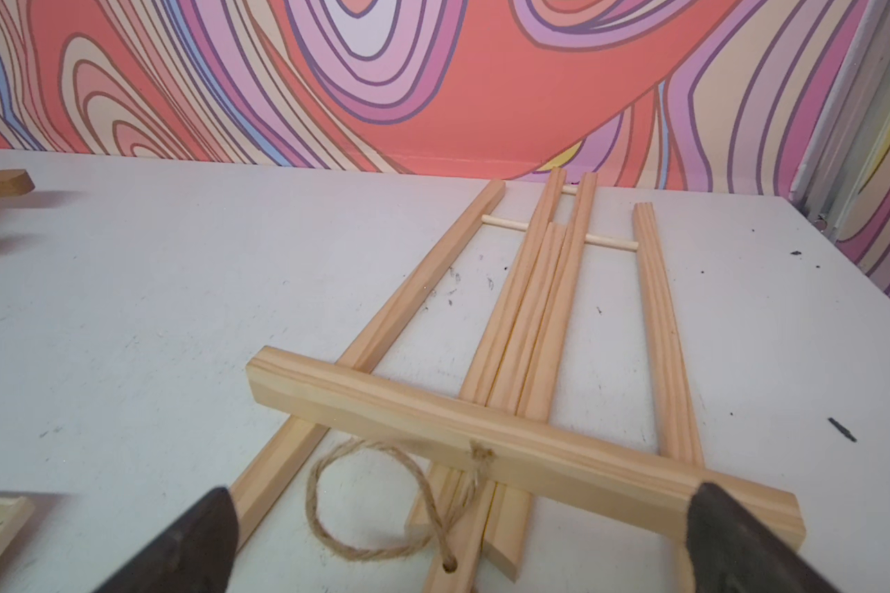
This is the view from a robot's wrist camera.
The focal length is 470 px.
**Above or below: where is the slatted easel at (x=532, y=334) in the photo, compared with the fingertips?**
above

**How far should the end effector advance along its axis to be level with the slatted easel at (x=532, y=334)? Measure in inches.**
6.6 in

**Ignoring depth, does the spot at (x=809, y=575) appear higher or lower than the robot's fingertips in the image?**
lower

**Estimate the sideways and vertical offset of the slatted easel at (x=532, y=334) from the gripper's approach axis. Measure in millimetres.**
37 mm right, 83 mm down

